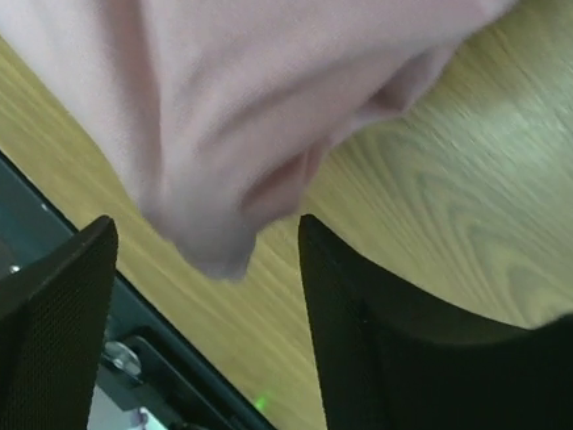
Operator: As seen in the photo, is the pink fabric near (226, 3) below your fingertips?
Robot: no
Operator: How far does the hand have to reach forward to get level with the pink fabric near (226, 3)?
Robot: 3.0 cm
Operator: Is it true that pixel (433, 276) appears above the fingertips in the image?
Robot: no
